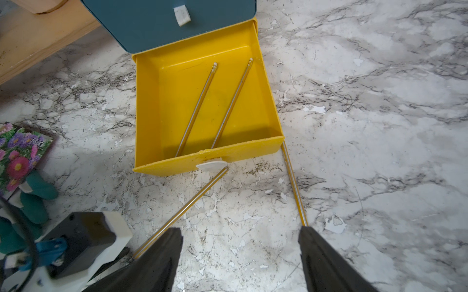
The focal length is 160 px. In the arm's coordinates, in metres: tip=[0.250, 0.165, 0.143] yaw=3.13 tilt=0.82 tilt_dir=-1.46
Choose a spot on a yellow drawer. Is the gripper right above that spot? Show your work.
Yellow drawer: pixel (173, 67)
Spot straight below the gripper: (248, 222)
Gap right in the picture ≈ -0.137 m
Gap up in the picture ≈ 0.249 m
Picture right, in the arm's axes = (cos(yaw), sin(yaw)) = (cos(3.13), sin(3.13)) = (-1.000, 0.012)
Picture up, in the arm's axes = (-sin(yaw), cos(yaw)) = (-0.012, -1.000)
Move = gap right × picture right + gap up × picture up = -0.137 × (-1.000, 0.012) + 0.249 × (-0.012, -1.000) = (0.134, -0.251) m
New position = tip + move = (0.250, 0.165) + (0.134, -0.251) = (0.384, -0.086) m
Distance to move = √(0.134² + (-0.251)²) = 0.285 m
Lined up (within 0.02 m)? 0.285 ≥ 0.02, so no
